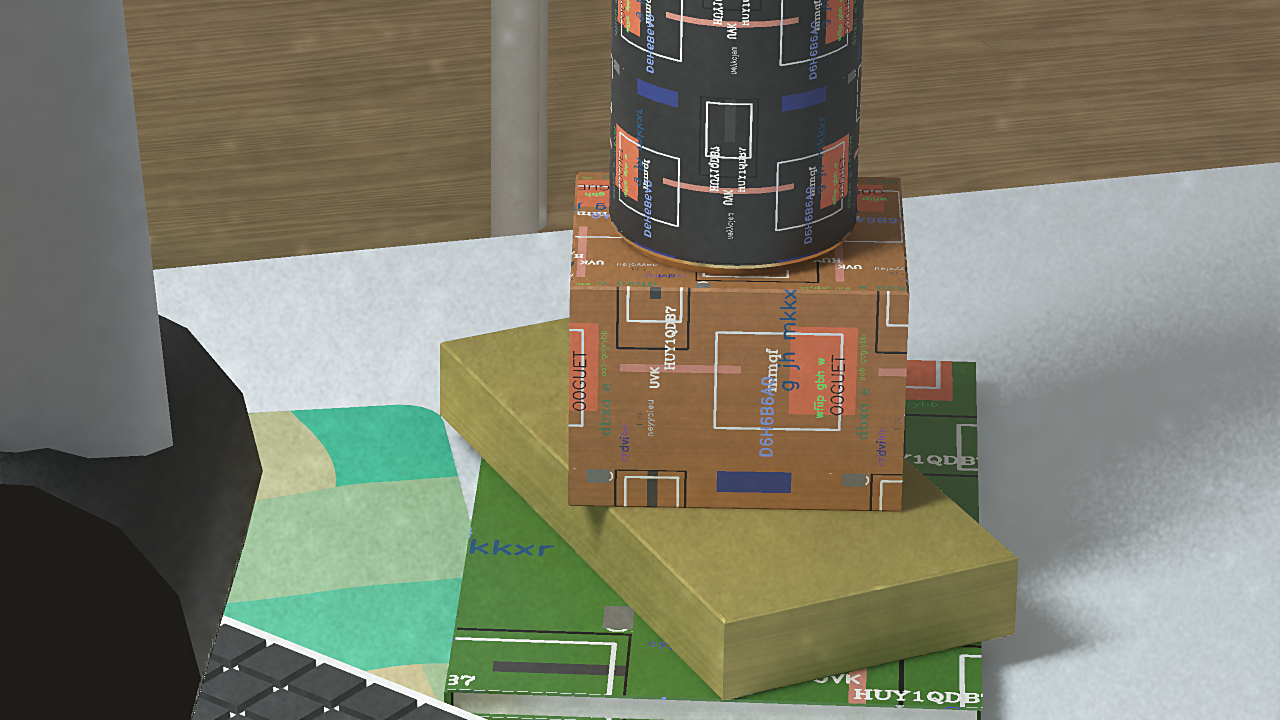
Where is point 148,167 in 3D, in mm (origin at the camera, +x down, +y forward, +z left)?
(-130, 3697, 331)

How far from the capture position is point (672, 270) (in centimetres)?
162.0

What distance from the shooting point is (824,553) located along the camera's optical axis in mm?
1616

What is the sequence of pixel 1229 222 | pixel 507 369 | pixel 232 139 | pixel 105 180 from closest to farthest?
1. pixel 105 180
2. pixel 507 369
3. pixel 1229 222
4. pixel 232 139

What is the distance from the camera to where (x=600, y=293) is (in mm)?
1609

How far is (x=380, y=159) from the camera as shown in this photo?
3714 mm

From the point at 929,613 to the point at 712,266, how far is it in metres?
0.120

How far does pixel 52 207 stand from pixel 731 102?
0.392m

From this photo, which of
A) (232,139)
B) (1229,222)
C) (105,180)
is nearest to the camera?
(105,180)

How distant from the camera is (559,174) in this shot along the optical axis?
369.5cm

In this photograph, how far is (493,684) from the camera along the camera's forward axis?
159.8cm

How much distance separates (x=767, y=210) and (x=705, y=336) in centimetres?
4.2

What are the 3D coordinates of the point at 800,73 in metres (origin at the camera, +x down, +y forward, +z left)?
(-0.083, 1.589, -0.046)

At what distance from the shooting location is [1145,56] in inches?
153.27

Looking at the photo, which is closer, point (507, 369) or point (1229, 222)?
point (507, 369)

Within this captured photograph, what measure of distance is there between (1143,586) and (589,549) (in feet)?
0.560

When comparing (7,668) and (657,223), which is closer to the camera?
(7,668)

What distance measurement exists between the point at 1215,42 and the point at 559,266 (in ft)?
6.867

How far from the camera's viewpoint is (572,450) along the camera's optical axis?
1632mm

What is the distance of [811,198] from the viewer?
5.282ft

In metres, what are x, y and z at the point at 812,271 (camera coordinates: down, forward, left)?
(-0.026, 1.620, -0.051)

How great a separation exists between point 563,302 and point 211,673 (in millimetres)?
304

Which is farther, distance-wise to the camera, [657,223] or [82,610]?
[657,223]
